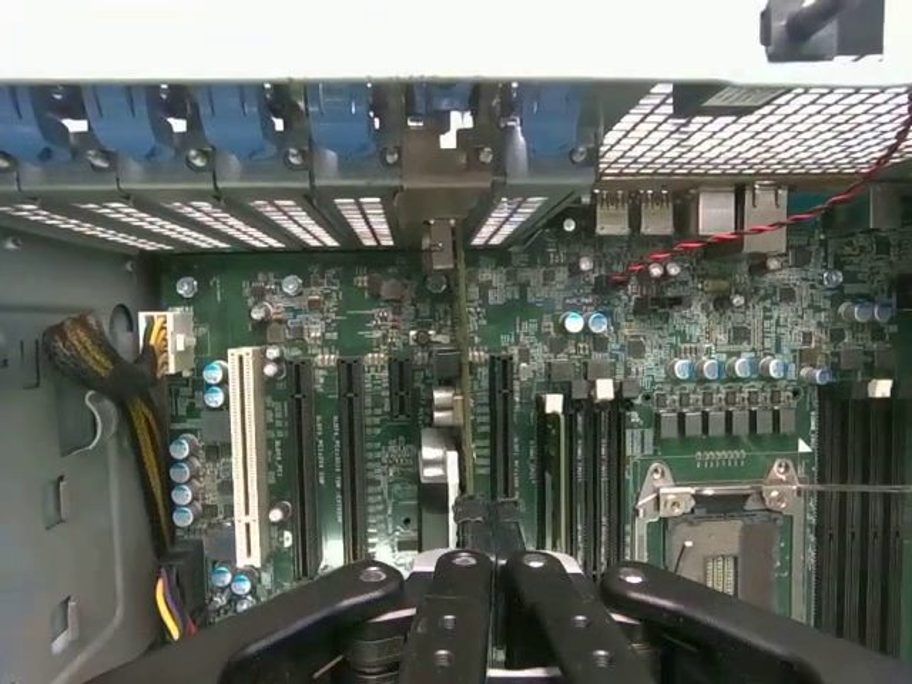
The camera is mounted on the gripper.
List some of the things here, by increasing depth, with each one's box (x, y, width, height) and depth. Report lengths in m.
- black yellow cable bundle: [43, 315, 152, 325], 0.157 m
- white pci slot: [228, 348, 41, 219], 0.213 m
- blue capacitor: [201, 361, 27, 24], 0.219 m
- blue capacitor: [204, 386, 21, 23], 0.220 m
- blue capacitor: [168, 433, 32, 27], 0.220 m
- blue capacitor: [172, 502, 29, 27], 0.220 m
- blue capacitor: [211, 566, 23, 23], 0.222 m
- blue capacitor: [229, 574, 23, 22], 0.223 m
- black ram slot: [489, 355, 25, 144], 0.224 m
- black ram slot: [388, 352, 25, 70], 0.224 m
- blue capacitor: [560, 312, 26, 23], 0.225 m
- black ram slot: [289, 359, 33, 220], 0.227 m
- blue capacitor: [586, 312, 22, 23], 0.227 m
- black pcie slot: [336, 358, 32, 205], 0.229 m
- green computer motherboard: [161, 201, 751, 456], 0.233 m
- blue capacitor: [799, 366, 33, 20], 0.234 m
- black ram slot: [606, 400, 21, 166], 0.235 m
- black ram slot: [815, 386, 91, 270], 0.245 m

